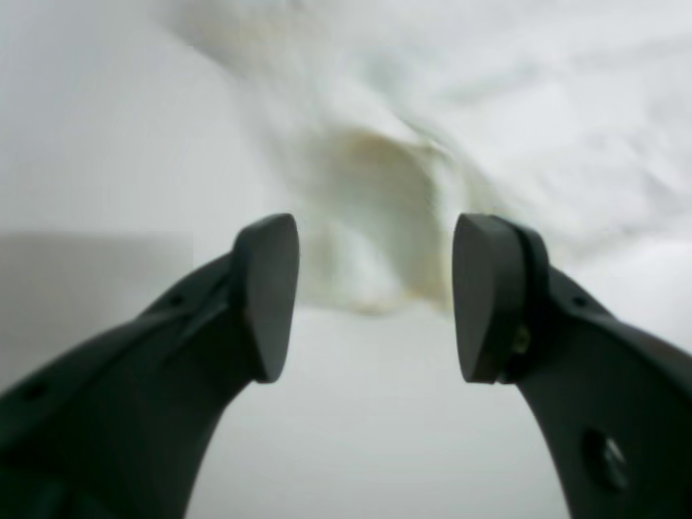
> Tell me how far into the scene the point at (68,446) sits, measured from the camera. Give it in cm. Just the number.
5.6
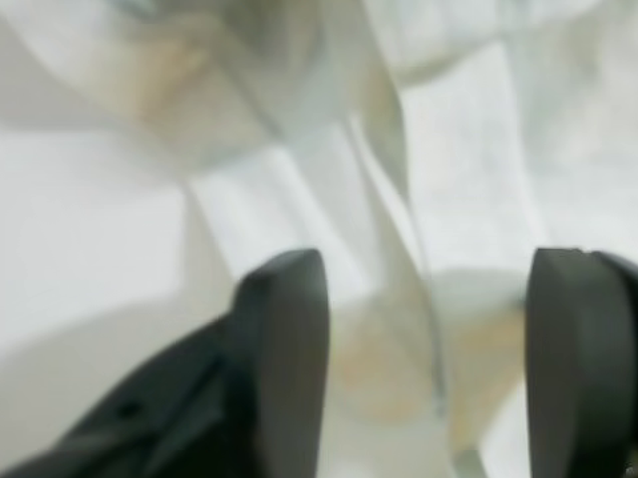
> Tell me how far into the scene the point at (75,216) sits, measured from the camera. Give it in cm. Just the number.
15.1
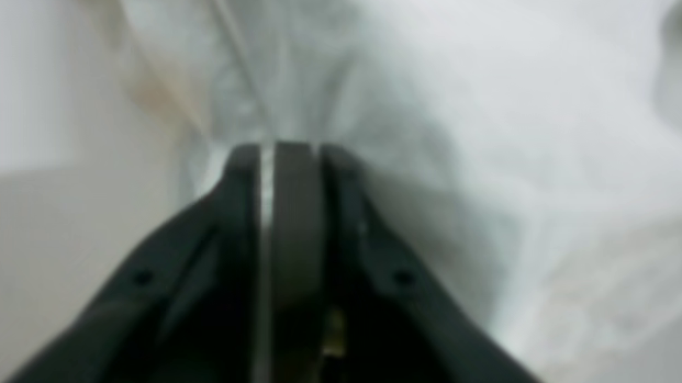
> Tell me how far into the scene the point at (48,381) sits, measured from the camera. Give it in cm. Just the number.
6.3
